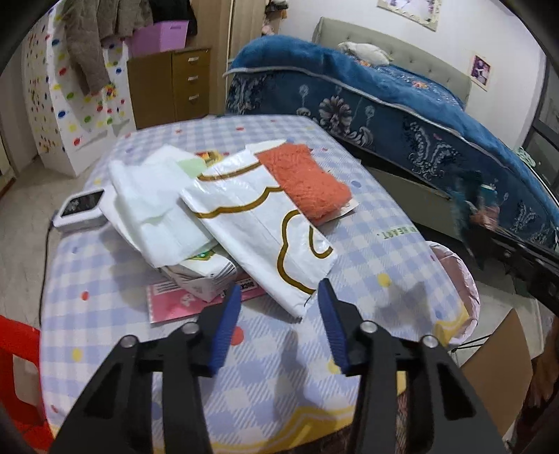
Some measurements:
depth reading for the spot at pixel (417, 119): 417 mm
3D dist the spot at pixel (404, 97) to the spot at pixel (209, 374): 625 mm
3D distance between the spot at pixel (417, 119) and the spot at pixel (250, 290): 579 mm
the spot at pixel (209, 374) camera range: 62 mm
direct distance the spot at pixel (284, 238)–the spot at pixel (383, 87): 512 mm
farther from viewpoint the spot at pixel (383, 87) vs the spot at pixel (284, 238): The spot at pixel (383, 87)
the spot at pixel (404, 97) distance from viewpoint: 395 mm
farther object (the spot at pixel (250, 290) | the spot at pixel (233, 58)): The spot at pixel (233, 58)
